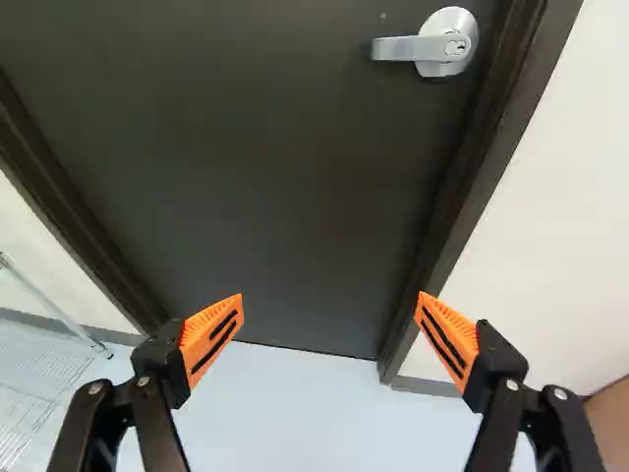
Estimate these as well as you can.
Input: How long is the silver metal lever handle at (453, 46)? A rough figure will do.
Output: 5 inches.
